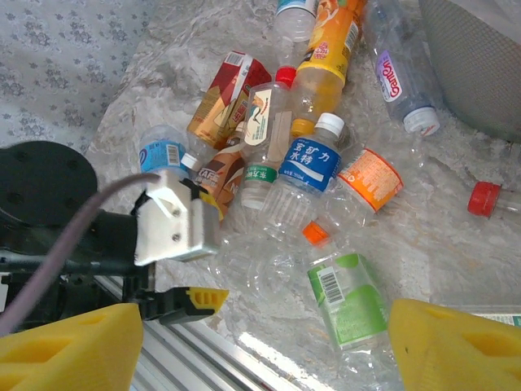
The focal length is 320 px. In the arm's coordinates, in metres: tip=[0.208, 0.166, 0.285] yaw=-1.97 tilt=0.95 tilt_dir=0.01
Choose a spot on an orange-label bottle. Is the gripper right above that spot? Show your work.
Orange-label bottle: pixel (335, 36)
Where the gripper would land: (400, 323)
Offset right in the image ~ -0.008 m
Offset up in the image ~ 0.327 m
Image right, in the arm's axes = (cos(yaw), sin(yaw)) = (cos(-1.97), sin(-1.97)) = (-0.389, -0.921)
Image up, in the arm's axes = (-sin(yaw), cos(yaw)) = (0.921, -0.389)
Move = offset right * image right + offset up * image up = -0.008 * (-0.389, -0.921) + 0.327 * (0.921, -0.389) = (0.304, -0.120) m
New position = tip + move = (0.208, 0.166) + (0.304, -0.120) = (0.512, 0.046) m
Length of the move = sqrt(0.304**2 + (-0.120)**2) = 0.327 m
Lined up (within 0.02 m)? 0.327 >= 0.02, so no
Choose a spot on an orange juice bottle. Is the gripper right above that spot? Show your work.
Orange juice bottle: pixel (319, 81)
Where the gripper would land: (400, 323)
Offset right in the image ~ -0.036 m
Offset up in the image ~ 0.273 m
Image right, in the arm's axes = (cos(yaw), sin(yaw)) = (cos(-1.97), sin(-1.97)) = (-0.389, -0.921)
Image up, in the arm's axes = (-sin(yaw), cos(yaw)) = (0.921, -0.389)
Move = offset right * image right + offset up * image up = -0.036 * (-0.389, -0.921) + 0.273 * (0.921, -0.389) = (0.265, -0.073) m
New position = tip + move = (0.208, 0.166) + (0.265, -0.073) = (0.473, 0.093) m
Length of the move = sqrt(0.265**2 + (-0.073)**2) = 0.275 m
Lined up (within 0.02 m)? 0.275 >= 0.02, so no
